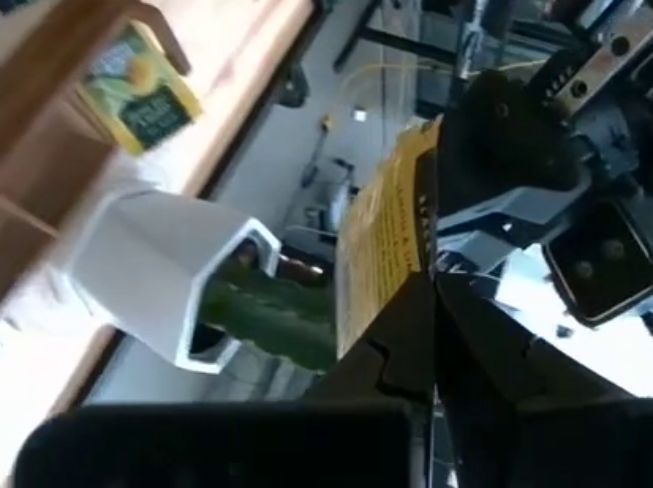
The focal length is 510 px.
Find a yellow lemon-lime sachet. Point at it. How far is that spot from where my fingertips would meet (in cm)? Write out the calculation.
Where the fingertips would meet: at (441, 293), depth ≈ 10.9 cm
Yellow lemon-lime sachet: at (139, 100), depth ≈ 38.1 cm
Forward = object depth - fingertip depth = 38.1 - 10.9 = 27.2 cm
Right of the fingertips ≈ -20.0 cm
Down from the fingertips ≈ -9.8 cm
Straight-line distance = √(forward² + right² + down²) = √(27.2² + (-20.0)² + (-9.8)²) = 35.2 cm
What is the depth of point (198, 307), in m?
0.40
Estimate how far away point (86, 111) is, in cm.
35.0
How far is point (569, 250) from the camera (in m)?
0.23
